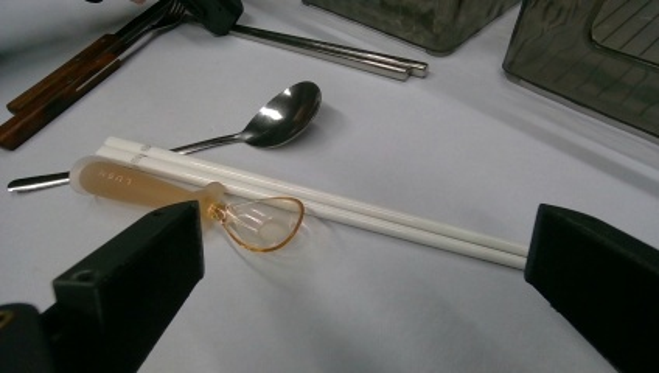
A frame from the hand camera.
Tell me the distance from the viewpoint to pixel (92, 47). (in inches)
around 10.5 inches

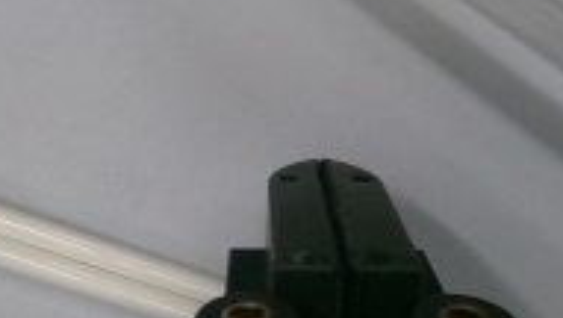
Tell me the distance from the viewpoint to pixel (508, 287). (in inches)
around 4.2 inches

